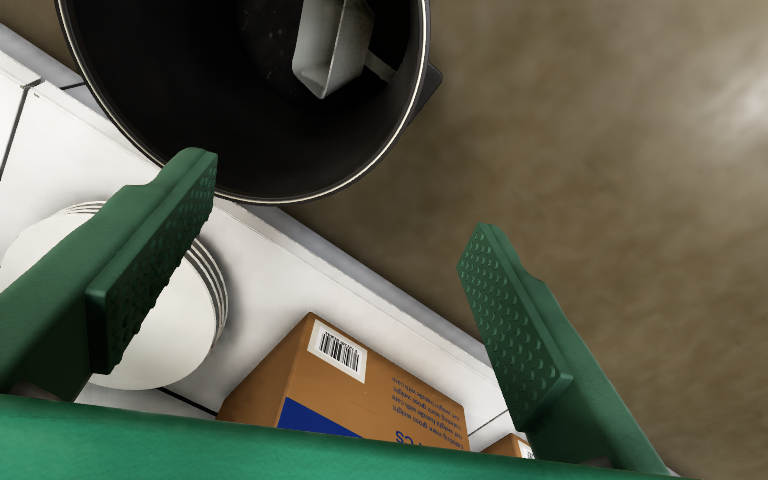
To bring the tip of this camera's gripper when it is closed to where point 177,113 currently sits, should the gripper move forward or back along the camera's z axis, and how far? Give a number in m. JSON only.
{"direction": "forward", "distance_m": 0.220}

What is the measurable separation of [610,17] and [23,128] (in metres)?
0.801

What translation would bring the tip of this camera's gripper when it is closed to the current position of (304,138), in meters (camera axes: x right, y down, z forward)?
(-0.082, -0.111, 0.332)

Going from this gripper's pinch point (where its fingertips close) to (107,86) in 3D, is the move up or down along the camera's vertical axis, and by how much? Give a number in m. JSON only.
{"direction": "up", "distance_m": 0.104}

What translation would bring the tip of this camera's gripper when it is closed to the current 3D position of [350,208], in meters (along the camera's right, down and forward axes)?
(-0.047, -0.046, 0.568)

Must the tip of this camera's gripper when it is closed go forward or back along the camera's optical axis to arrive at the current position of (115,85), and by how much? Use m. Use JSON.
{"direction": "forward", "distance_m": 0.161}

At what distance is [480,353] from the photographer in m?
0.824

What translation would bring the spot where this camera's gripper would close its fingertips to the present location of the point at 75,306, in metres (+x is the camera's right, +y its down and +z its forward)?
(-0.039, 0.021, -0.078)

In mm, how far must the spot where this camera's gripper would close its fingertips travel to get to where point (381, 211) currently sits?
570

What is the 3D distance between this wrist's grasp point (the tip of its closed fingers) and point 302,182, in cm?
22.0

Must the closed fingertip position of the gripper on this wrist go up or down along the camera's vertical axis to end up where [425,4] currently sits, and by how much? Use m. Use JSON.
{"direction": "up", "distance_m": 0.140}

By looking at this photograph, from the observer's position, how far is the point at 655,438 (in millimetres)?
1001

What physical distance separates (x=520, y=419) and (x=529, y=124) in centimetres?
60.7

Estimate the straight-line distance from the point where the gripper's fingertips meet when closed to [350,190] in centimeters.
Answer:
55.8

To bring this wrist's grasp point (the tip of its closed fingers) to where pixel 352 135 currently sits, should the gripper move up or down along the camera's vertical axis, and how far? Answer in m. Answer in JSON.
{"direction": "up", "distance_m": 0.105}

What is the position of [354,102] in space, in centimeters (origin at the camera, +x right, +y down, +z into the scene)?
(-4.4, -20.3, 59.6)

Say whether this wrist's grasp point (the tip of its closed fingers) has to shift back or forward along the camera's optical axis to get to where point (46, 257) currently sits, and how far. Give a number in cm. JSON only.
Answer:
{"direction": "back", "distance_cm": 7.4}

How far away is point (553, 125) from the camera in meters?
0.628

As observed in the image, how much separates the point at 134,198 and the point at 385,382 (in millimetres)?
627

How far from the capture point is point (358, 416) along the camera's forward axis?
1.895 ft
